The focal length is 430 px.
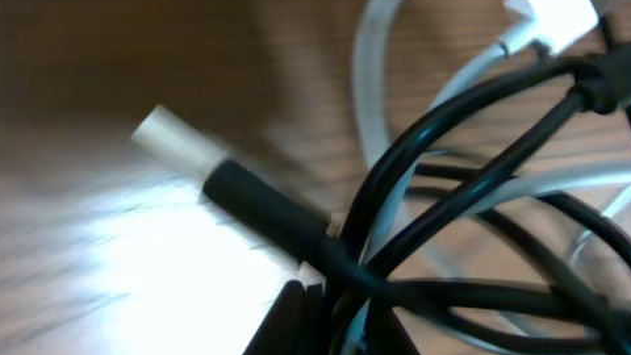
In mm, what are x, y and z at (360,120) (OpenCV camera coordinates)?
(15, -19, 139)

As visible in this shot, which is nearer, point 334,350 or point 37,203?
point 334,350

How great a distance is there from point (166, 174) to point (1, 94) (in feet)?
0.139

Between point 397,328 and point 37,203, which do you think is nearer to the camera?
point 397,328

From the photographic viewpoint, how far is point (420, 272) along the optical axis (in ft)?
0.565

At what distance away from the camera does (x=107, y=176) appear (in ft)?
0.387

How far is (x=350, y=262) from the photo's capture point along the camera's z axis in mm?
88

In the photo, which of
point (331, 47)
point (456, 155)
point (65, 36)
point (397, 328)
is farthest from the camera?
point (456, 155)

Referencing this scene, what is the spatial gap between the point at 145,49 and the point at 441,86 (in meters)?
0.094

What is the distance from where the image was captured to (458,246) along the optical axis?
17.5 centimetres

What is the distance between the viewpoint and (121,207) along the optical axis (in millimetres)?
122

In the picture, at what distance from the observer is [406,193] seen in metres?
0.154

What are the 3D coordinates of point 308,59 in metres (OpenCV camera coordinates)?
(-0.002, -0.035, 0.125)

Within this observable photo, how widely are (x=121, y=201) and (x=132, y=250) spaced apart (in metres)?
0.016

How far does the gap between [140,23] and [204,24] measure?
16 mm

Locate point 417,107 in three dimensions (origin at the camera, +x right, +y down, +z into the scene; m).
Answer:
(0.035, -0.024, 0.144)

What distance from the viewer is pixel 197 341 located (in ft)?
0.486

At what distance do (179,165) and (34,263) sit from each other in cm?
4.7

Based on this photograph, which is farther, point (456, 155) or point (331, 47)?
point (456, 155)

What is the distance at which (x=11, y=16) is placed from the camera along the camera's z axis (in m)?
0.098

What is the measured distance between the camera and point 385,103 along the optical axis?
0.140 m

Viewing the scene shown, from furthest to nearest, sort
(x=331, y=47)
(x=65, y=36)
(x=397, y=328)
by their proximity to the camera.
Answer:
(x=331, y=47), (x=65, y=36), (x=397, y=328)

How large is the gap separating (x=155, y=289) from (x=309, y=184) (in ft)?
0.189
